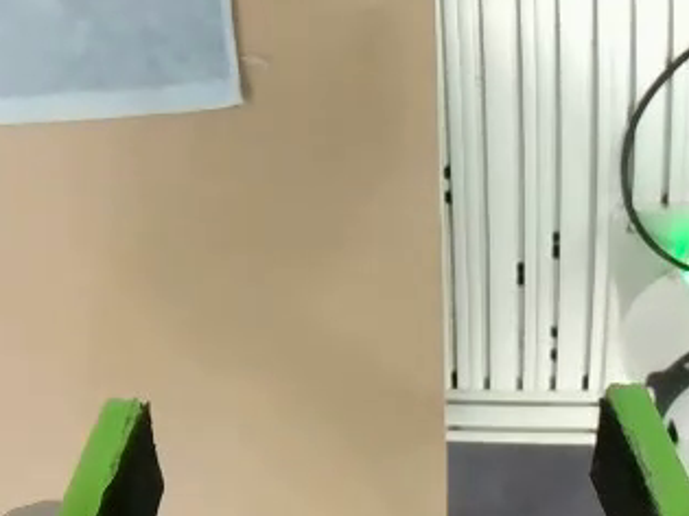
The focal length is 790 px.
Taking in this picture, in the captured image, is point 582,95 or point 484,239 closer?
point 582,95

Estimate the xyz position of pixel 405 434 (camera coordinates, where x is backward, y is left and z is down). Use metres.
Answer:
(-0.586, -0.045, 0.132)

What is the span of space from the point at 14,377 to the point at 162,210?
234 mm

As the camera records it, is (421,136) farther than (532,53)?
No

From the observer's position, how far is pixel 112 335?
610 millimetres

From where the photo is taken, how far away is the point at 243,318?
1.889 feet

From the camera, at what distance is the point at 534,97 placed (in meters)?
0.61

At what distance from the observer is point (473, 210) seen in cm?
65.3

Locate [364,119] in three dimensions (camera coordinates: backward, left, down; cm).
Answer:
(-50.0, -1.2, -8.8)

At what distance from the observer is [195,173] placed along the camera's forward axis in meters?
0.54

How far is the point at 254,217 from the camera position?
1.780 ft

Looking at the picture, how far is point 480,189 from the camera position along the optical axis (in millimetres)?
645

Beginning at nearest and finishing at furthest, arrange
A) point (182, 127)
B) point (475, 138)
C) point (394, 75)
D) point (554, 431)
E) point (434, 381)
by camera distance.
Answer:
point (394, 75)
point (182, 127)
point (434, 381)
point (475, 138)
point (554, 431)

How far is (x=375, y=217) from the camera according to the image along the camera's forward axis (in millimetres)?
524

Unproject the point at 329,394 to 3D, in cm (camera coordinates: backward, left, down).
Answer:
(-58.7, 1.2, 10.2)

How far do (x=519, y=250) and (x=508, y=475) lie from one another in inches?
46.35

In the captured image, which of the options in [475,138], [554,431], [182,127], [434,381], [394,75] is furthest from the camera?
[554,431]

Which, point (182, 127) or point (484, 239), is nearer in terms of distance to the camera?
point (182, 127)

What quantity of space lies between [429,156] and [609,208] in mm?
210

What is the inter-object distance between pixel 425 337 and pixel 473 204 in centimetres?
15.0

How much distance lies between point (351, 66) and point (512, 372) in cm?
34.5

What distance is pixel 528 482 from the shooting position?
1.70 m

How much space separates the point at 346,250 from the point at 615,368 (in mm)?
300
